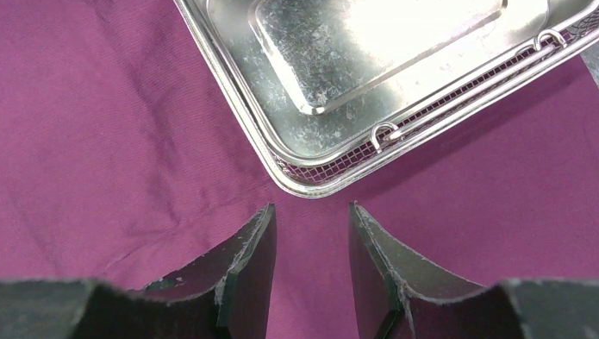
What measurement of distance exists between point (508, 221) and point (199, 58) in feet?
0.826

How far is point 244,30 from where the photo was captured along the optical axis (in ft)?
0.867

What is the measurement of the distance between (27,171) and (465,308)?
0.992 ft

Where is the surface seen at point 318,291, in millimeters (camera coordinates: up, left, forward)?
(-86, -14, 260)

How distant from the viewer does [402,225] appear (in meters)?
0.263

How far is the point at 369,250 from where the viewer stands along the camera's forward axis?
0.315 feet

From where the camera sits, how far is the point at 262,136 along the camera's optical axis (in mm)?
203

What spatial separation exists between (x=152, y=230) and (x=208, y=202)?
43mm

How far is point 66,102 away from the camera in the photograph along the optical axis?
0.265m

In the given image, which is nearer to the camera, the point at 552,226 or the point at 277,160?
the point at 277,160

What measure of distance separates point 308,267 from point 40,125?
0.690ft

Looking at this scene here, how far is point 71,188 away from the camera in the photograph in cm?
26.2

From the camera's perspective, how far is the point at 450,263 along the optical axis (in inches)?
10.30

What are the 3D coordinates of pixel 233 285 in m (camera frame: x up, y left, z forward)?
(-0.023, 0.013, 0.074)

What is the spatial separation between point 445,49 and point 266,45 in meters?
0.128

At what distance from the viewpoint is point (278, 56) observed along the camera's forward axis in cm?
26.3

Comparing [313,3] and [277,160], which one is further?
[313,3]

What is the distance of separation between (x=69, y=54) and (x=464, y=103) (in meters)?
0.264

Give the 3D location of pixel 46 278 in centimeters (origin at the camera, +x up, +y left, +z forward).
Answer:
(-7.4, 17.2, 25.9)

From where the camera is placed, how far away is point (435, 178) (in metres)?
0.264
